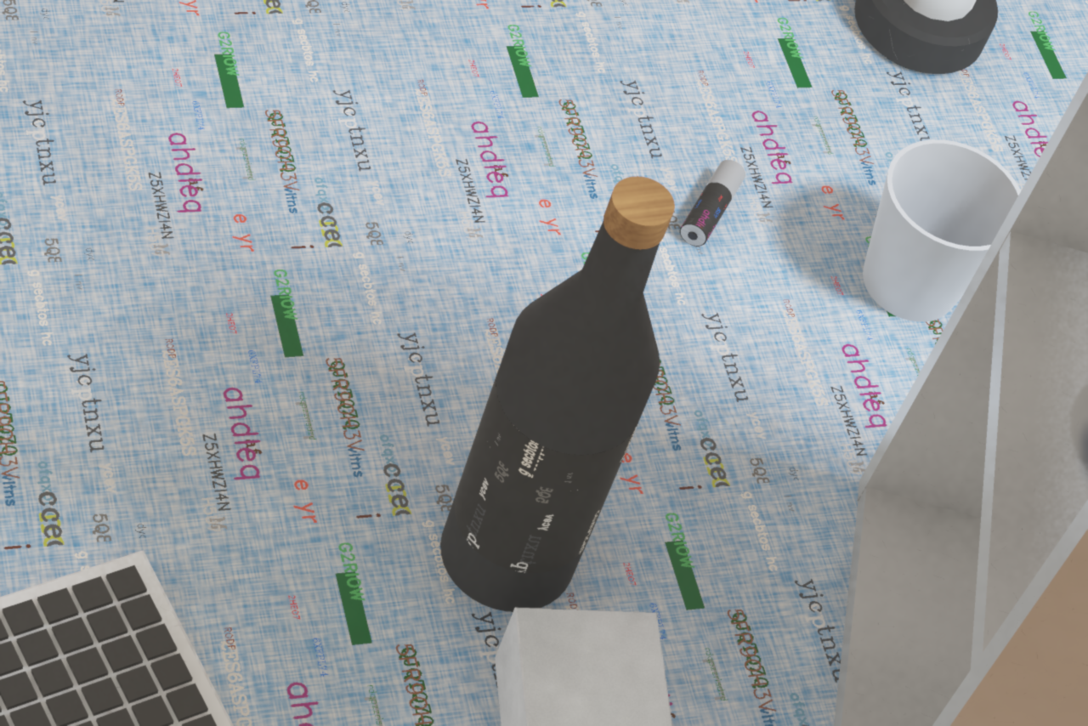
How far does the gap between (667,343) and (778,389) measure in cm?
7.1

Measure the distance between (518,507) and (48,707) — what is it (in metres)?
0.257

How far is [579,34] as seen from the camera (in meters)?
1.675

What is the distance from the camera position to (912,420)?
1428mm

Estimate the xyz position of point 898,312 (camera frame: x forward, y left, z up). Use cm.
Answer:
(158.3, -21.9, 3.1)

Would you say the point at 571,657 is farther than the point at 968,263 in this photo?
No

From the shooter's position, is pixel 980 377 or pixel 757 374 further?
pixel 757 374

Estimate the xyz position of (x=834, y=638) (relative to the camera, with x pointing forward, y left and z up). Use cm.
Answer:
(143.0, -16.2, -15.3)

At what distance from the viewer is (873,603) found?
1431 mm

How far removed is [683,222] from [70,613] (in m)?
0.475

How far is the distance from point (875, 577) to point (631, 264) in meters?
0.330

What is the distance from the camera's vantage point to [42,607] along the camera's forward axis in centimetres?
131.2

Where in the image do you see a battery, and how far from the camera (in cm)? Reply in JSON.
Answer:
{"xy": [712, 202], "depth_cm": 158.5}

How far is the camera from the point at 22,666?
1288 mm

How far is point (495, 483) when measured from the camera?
1317 mm

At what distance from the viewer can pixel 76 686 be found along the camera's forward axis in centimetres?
129.1

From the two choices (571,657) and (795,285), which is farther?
(795,285)

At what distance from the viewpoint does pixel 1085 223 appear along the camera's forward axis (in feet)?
4.225
